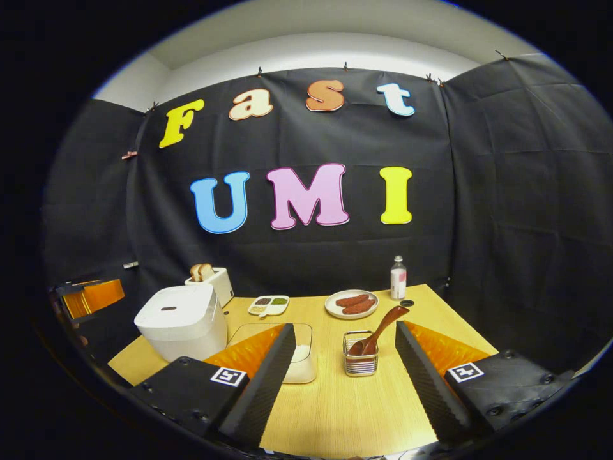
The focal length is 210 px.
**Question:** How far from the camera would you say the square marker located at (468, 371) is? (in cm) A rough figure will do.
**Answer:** 4 centimeters.

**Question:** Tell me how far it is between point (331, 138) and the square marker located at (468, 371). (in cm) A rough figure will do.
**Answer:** 99 centimeters.

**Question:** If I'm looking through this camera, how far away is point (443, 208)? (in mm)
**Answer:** 887 millimeters.

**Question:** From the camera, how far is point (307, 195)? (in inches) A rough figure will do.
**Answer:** 36 inches.

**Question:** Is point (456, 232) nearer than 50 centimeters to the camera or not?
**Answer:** No.

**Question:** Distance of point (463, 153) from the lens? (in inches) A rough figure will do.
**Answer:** 31 inches.

